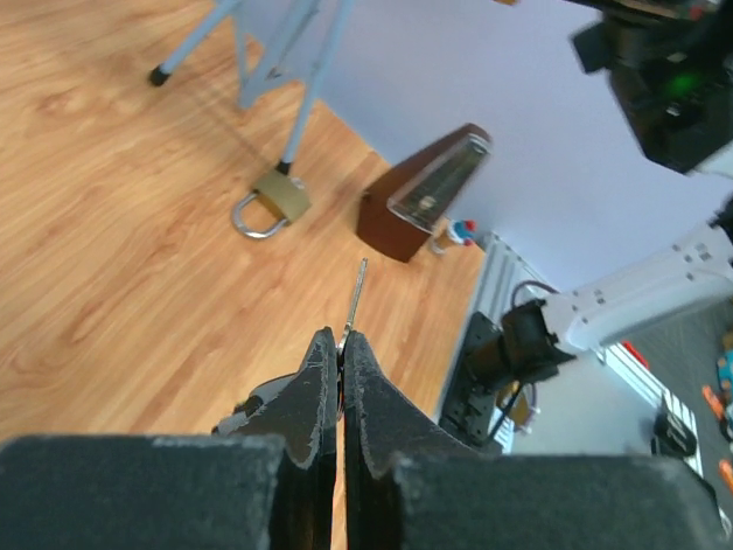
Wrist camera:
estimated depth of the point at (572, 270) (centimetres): 92.8
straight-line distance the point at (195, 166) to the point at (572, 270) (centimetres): 67.7
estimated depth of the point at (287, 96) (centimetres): 76.9
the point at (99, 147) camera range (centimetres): 52.7
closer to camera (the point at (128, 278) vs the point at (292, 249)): point at (128, 278)
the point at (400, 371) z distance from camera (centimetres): 62.8
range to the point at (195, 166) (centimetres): 59.3
